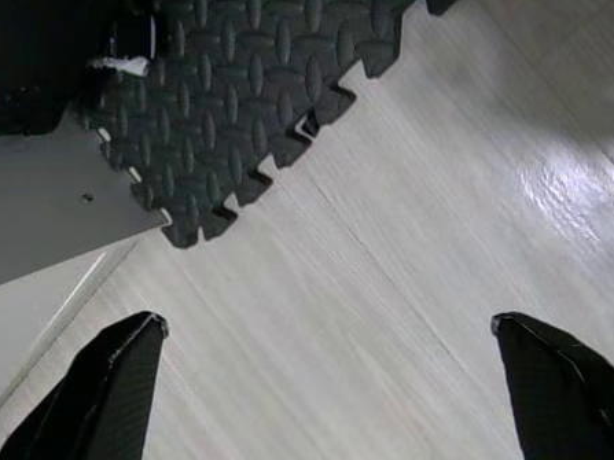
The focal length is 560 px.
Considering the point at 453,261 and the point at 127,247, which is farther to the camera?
the point at 127,247

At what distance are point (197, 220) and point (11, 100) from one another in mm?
204

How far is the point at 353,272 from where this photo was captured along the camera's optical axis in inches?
21.60

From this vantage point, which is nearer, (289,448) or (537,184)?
(537,184)

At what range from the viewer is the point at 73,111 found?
60.5cm

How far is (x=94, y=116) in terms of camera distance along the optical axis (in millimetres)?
603

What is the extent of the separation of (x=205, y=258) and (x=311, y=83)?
0.240 meters

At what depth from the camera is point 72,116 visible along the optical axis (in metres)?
0.605

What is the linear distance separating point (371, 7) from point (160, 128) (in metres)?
0.242

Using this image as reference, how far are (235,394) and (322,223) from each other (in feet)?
0.807

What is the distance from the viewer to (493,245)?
485 mm

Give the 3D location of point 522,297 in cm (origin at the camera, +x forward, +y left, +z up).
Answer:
(48.2, -18.6, -5.8)

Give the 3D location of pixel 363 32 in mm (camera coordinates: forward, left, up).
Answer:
(460, -45, 159)

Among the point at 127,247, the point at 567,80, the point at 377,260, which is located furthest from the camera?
the point at 127,247

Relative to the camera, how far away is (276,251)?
0.583m

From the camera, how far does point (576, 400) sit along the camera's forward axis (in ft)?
0.262

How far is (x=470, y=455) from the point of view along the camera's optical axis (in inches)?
20.80

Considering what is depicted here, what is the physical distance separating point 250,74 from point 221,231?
0.167 meters

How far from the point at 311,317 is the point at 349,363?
61 millimetres

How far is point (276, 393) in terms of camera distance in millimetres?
625

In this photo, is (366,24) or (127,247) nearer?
(366,24)

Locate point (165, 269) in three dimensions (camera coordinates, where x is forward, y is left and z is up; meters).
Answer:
(0.658, 0.167, -0.047)

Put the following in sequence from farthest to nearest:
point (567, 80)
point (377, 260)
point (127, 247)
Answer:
point (127, 247)
point (377, 260)
point (567, 80)
